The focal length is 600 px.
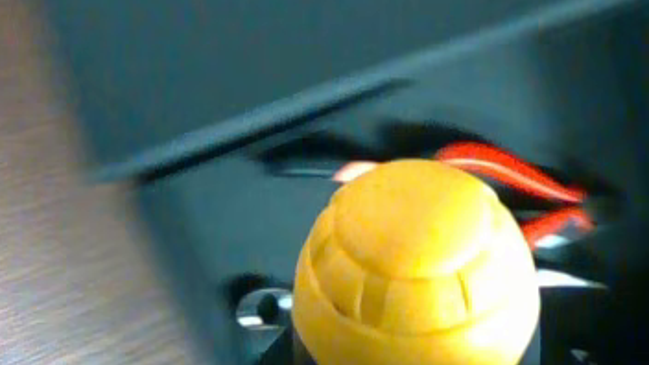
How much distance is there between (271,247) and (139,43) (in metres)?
0.112

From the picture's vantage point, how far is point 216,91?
0.152 meters

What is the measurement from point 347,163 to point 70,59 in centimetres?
11.4

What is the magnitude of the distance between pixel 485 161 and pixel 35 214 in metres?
0.168

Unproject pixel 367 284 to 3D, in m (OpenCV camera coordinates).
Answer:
(0.005, 0.012, 0.071)

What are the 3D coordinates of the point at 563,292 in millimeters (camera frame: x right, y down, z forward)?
(112, 52, 271)

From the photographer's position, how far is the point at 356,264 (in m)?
0.072

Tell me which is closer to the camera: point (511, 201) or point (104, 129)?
point (104, 129)

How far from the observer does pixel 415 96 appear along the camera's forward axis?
239mm

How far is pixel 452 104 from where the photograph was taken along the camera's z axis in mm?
242

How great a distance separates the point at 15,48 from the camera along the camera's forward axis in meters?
0.217

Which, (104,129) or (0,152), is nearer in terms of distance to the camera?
(104,129)

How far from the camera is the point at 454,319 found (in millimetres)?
69

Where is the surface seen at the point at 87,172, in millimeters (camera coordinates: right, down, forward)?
(-54, -3, 150)

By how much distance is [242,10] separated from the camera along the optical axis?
6.15 inches

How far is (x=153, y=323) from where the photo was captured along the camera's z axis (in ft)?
0.813

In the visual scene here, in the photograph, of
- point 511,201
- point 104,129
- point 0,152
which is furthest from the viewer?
point 511,201

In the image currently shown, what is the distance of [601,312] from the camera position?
10.96 inches

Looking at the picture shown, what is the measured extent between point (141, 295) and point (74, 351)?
1.22 inches

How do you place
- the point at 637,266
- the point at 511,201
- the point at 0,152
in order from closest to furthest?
1. the point at 0,152
2. the point at 511,201
3. the point at 637,266

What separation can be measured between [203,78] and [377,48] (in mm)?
44

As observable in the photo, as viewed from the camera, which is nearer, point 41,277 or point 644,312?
point 41,277

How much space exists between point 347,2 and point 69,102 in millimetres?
72
